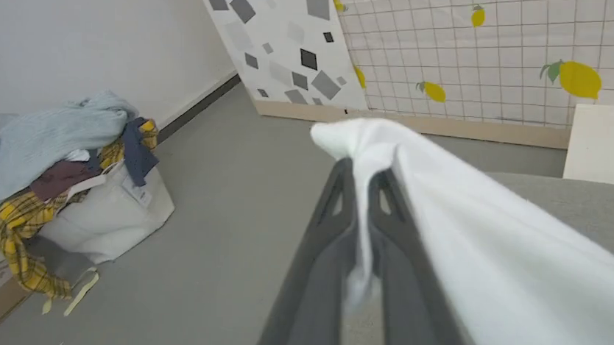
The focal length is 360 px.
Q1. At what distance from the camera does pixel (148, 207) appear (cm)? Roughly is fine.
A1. 117 centimeters or so.

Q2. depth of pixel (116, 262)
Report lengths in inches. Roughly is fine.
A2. Approximately 46 inches.

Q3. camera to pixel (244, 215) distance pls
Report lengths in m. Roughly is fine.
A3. Roughly 1.11 meters.

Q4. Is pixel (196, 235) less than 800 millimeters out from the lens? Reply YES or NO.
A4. NO

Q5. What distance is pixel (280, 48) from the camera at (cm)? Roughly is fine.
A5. Looks like 117 centimeters.

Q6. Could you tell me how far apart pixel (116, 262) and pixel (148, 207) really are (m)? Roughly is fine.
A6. Close to 0.19 meters.

